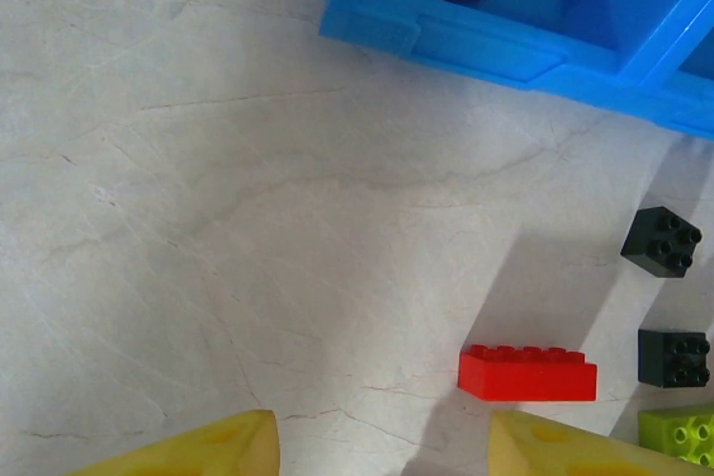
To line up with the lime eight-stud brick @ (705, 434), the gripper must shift right.
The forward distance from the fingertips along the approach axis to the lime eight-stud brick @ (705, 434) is 5 in.
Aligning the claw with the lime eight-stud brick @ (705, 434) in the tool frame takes 7 in right and 6 in down.
